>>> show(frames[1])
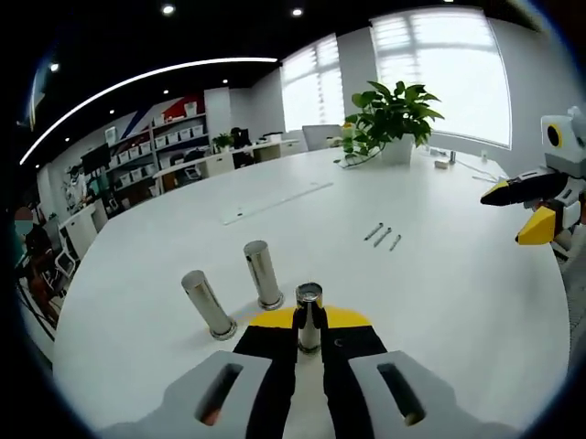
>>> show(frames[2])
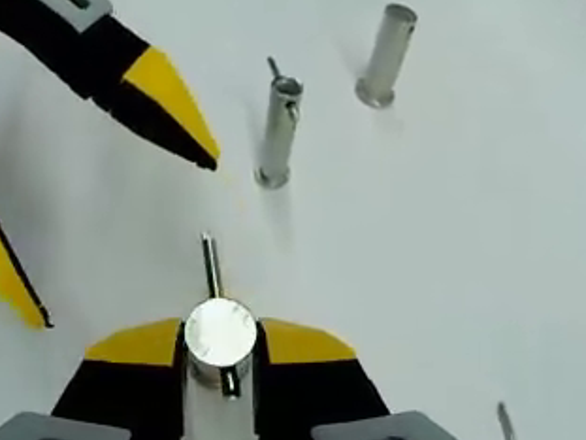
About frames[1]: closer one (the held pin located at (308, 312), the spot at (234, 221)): the held pin located at (308, 312)
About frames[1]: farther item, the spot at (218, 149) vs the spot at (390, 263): the spot at (218, 149)
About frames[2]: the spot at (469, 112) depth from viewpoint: 25.8 cm
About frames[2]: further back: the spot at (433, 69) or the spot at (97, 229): the spot at (433, 69)
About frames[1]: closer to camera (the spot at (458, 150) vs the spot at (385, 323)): the spot at (385, 323)
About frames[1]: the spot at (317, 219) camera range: 32.6 cm
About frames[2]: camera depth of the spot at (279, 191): 20.5 cm
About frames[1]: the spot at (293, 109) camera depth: 382.4 cm
